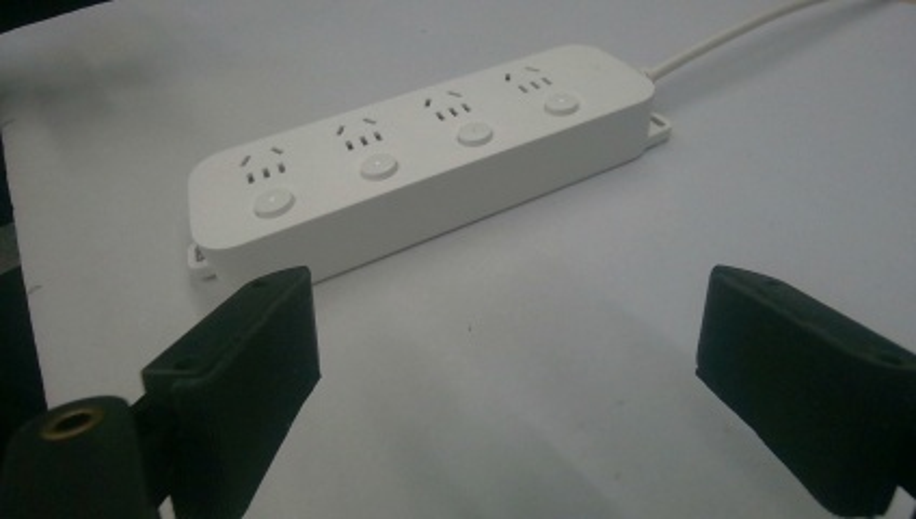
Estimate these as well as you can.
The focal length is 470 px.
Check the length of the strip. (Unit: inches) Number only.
7.6
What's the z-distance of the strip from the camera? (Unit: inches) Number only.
7.6
